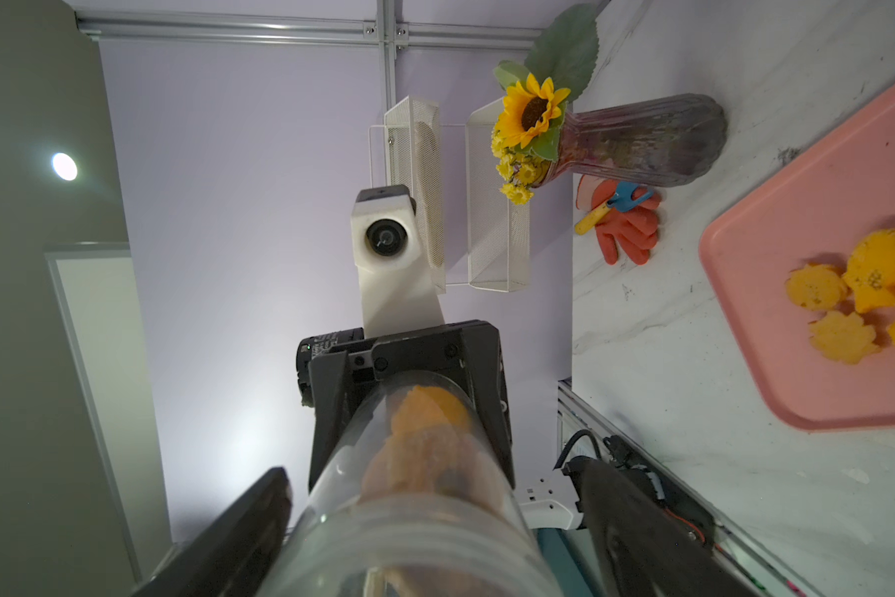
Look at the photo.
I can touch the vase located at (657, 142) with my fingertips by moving 25.8 cm right, 5.9 cm up and 36.3 cm forward.
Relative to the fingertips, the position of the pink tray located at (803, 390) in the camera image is higher.
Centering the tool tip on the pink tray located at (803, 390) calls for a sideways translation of 36.2 cm right.
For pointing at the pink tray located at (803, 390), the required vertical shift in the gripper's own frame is down.
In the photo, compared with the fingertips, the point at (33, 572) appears lower.
